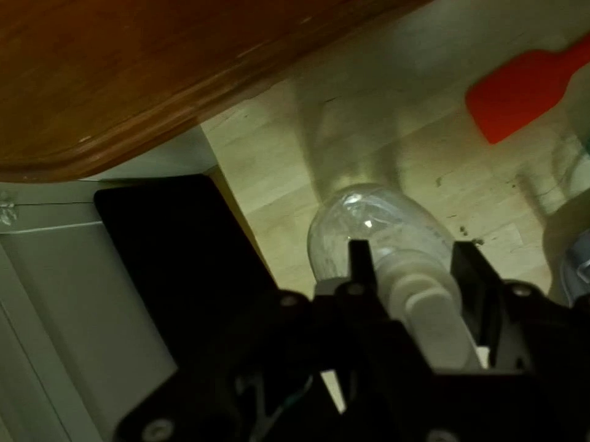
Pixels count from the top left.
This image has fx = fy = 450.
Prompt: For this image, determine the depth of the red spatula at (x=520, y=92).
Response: Approximately 15.2 in.

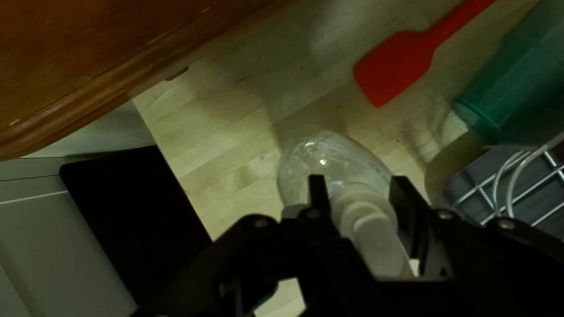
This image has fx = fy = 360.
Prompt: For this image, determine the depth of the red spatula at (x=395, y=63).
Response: Approximately 15.3 in.

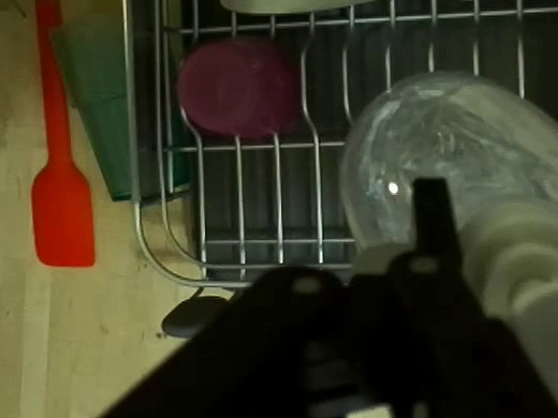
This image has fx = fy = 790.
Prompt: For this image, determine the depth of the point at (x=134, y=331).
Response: Approximately 27.6 in.

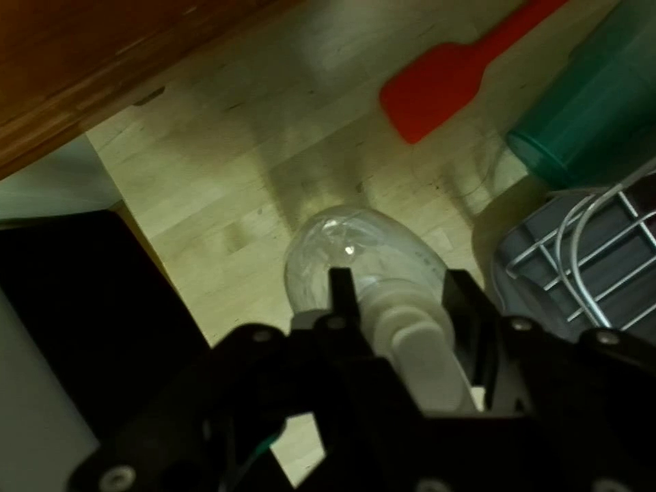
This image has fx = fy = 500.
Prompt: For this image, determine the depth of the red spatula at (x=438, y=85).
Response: Approximately 16.8 in.

